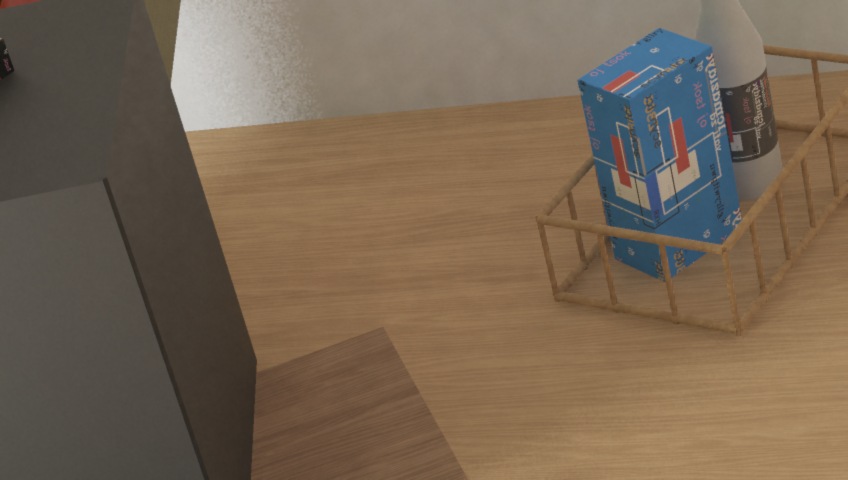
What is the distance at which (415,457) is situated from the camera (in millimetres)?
1942

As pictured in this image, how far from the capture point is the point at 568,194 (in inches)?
81.29

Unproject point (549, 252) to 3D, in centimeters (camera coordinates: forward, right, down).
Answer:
(205.0, 10.4, 1.0)

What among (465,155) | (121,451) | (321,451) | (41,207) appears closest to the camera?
(41,207)

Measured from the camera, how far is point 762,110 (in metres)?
2.10

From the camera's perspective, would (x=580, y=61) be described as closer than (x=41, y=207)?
No

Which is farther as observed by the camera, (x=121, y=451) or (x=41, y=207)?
(x=121, y=451)

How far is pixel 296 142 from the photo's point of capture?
7.843 ft

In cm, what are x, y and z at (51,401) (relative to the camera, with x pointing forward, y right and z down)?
(175.4, -26.4, 11.5)

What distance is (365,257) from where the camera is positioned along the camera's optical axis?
2.20 meters

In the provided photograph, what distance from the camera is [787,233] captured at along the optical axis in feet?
6.65

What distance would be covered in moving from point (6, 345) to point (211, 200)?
2.051ft

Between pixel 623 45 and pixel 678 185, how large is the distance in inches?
12.05

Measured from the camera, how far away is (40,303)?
5.602ft

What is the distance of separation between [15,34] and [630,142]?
1.637 ft

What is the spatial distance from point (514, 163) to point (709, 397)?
16.57 inches

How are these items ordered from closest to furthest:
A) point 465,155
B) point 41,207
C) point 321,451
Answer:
point 41,207, point 321,451, point 465,155

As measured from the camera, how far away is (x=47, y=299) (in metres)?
1.71

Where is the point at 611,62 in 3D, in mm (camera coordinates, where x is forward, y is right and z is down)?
(2022, 153, -145)

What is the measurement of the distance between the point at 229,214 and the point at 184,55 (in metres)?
0.19

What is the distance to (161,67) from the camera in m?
1.93

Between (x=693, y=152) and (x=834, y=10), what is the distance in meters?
0.29

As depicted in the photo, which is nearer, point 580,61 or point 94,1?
point 94,1
